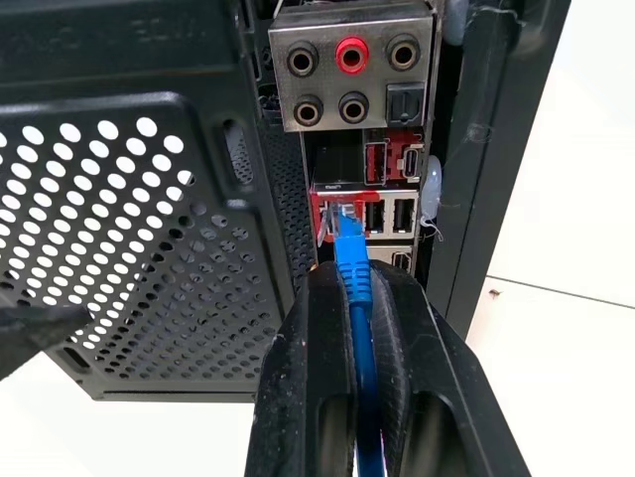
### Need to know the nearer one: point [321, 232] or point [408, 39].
Point [408, 39]

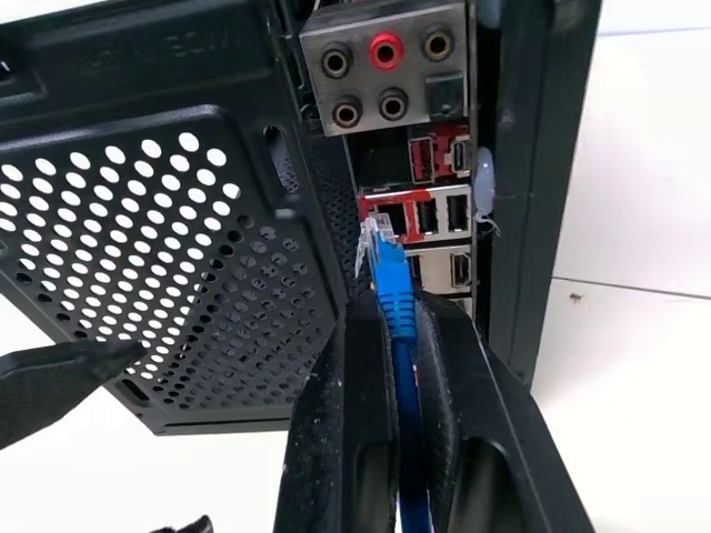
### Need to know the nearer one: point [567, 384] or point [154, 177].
Point [154, 177]

